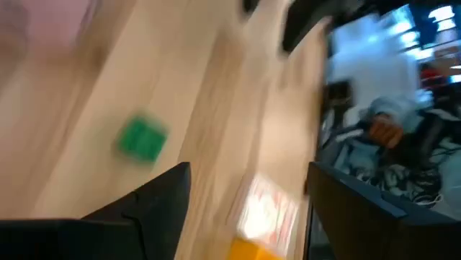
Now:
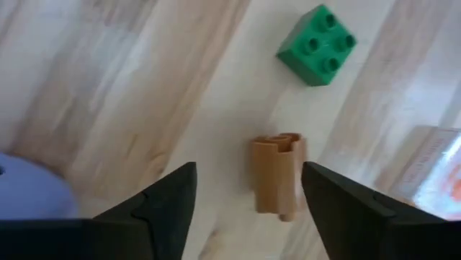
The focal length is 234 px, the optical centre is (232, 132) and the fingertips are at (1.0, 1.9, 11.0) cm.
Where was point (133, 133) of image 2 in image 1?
out of view
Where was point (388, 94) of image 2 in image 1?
[206, 158]
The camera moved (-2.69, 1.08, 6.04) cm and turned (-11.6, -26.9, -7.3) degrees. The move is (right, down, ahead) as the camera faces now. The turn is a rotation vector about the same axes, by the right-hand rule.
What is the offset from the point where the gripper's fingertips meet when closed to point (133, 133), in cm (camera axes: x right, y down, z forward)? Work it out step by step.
Match in image 1: out of view, so can't triangulate
Depth by eye ≈ 12.7 cm
Right of the camera = (x - centre x) · depth / focal length = (133 - 232) · 12.7 / 234 = -5.4 cm
Down from the camera = (y - centre y) · depth / focal length = (133 - 132) · 12.7 / 234 = 0.1 cm
Offset = (right, down, depth) - fingertips = (-5.4, 0.1, 12.7) - (1.0, 1.9, 11.0) = (-6.4, -1.8, 1.7) cm
If I closed now, would that point be between the fingertips? no
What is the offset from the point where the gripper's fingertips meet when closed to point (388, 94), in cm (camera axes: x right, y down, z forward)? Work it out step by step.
Match in image 1: (206, 158)
Lens distortion: small
Corrected for the turn = (206, 158) rotated by (11.6, 26.9, 7.3) degrees = (320, 114)
Disparity in x = 320 - 388 = -68 px
Pixels from centre = 320 - 232 = 88 px
Depth = (focal length · move right - pixels from centre · move ahead) / disparity = (234 · (-2.69) - 88 · 6.04) / (-68) = (-629.46 - 531.52) / (-68) = -1160.98 / (-68) = 17.1 cm
Right of the camera ≈ 11.6 cm
Down from the camera ≈ -2.8 cm
Offset = (right, down, depth) - fingertips = (11.6, -2.8, 17.1) - (1.0, 1.9, 11.0) = (10.6, -4.7, 6.1) cm
If I closed now, would that point be between the fingertips? no
